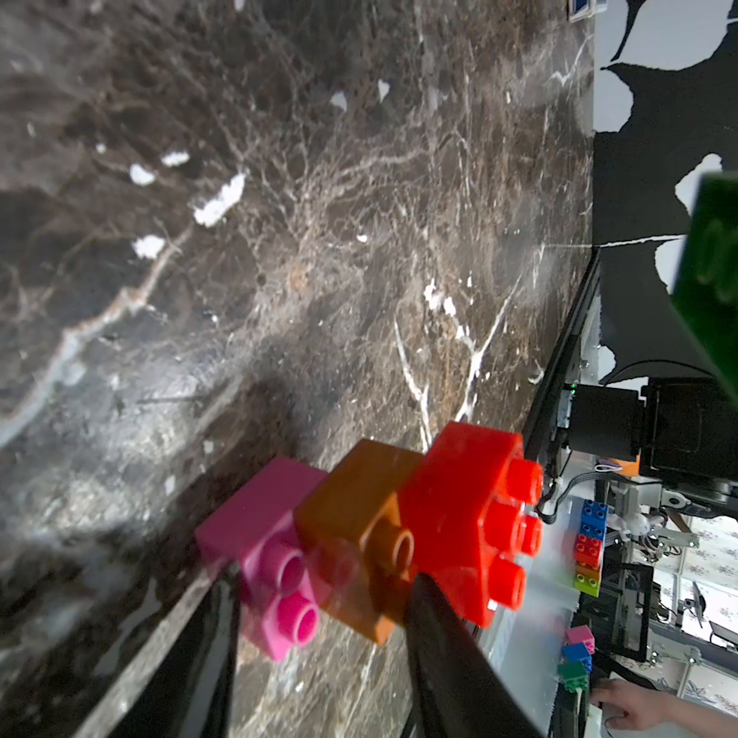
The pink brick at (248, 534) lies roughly 20 mm from the fingertips.
